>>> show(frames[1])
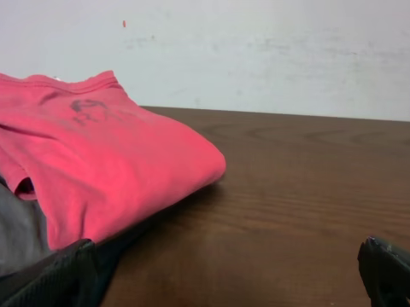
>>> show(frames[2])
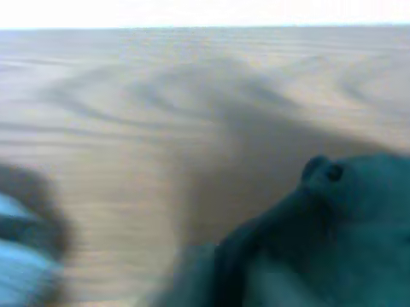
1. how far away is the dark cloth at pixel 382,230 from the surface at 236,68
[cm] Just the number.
20.4
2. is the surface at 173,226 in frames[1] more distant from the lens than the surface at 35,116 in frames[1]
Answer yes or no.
Yes
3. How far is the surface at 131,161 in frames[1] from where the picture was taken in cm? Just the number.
24.5
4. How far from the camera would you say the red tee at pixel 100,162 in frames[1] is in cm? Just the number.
23.5
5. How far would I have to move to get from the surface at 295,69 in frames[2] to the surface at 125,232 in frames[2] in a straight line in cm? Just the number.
22.7
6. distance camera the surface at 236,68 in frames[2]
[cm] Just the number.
28.9
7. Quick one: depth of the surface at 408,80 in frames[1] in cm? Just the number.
53.4
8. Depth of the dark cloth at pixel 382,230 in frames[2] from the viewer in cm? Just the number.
21.1
